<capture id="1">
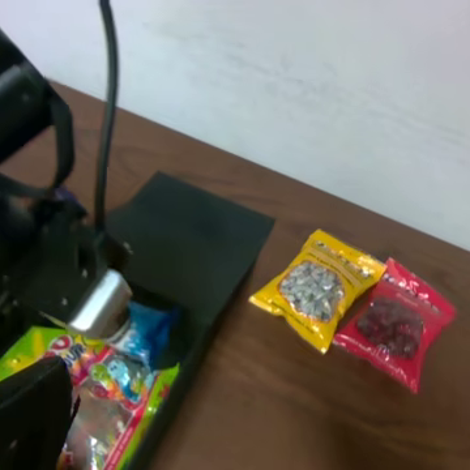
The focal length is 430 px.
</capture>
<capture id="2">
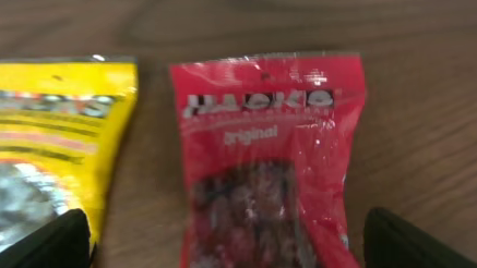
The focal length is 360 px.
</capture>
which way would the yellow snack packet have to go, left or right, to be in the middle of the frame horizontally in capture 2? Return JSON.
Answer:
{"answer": "right"}
